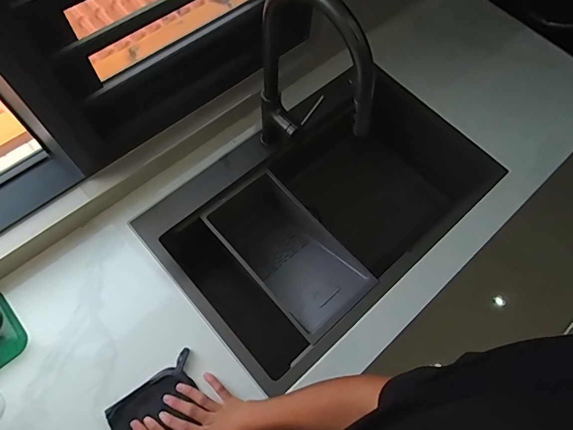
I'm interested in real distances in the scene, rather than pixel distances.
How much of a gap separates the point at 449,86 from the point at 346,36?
4.019 feet

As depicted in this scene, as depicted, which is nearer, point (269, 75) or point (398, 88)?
point (269, 75)

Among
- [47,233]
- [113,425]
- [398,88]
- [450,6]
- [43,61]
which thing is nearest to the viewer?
[43,61]

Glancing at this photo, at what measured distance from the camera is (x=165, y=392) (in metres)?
0.714

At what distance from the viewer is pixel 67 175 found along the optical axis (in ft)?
2.732

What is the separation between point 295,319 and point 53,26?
2.148ft

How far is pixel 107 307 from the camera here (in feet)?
2.556

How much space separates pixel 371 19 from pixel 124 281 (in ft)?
5.234

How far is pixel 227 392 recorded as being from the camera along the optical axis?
0.719 m

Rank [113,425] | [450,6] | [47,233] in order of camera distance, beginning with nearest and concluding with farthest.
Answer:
[113,425] < [47,233] < [450,6]

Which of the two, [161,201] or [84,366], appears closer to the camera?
[84,366]

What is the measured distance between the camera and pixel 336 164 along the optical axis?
1.005 meters

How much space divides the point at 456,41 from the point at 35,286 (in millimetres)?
1382

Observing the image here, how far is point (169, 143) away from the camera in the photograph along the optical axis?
906 mm

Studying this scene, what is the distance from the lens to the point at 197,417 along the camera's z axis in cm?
69.2

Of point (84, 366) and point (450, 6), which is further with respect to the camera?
point (450, 6)

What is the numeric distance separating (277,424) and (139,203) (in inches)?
21.39

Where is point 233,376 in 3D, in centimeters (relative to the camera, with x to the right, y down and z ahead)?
(-9.7, 29.9, 74.0)

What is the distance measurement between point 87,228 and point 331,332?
56.1cm

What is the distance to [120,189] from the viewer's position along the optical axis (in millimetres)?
876

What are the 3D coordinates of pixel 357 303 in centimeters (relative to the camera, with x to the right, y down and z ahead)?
(15.0, 18.7, 84.9)

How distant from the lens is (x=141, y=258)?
81.6cm

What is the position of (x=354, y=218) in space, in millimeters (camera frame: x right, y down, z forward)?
(186, 9, 1090)
